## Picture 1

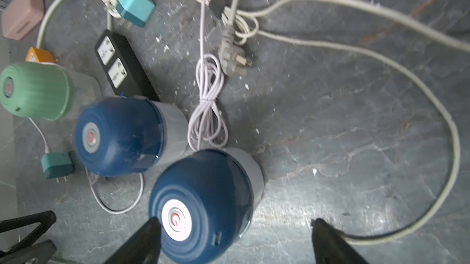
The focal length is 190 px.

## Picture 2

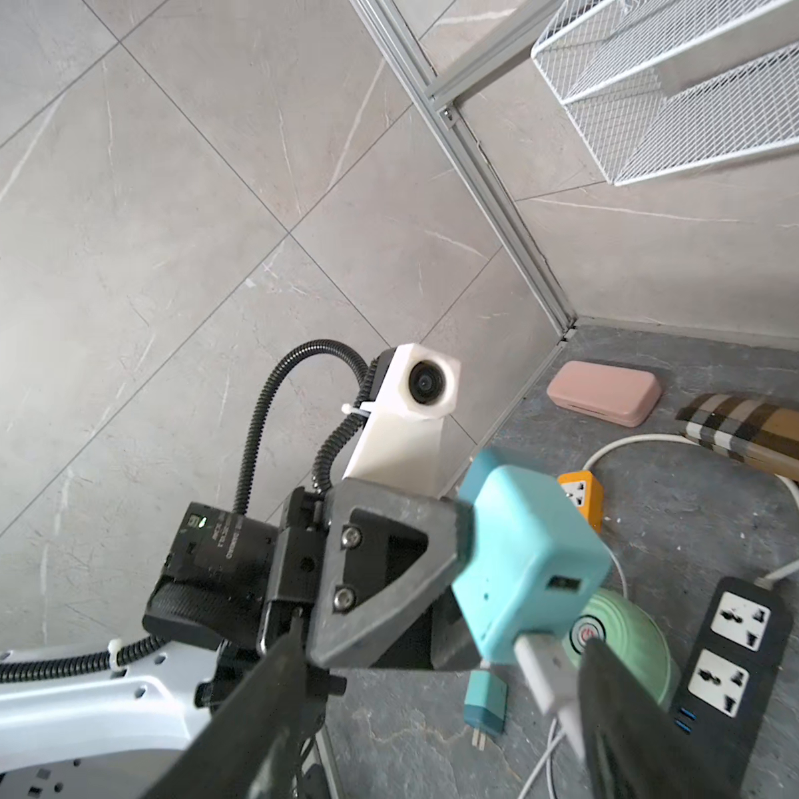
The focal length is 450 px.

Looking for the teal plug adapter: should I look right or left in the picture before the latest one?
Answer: Left.
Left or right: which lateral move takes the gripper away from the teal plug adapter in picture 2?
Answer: Left.
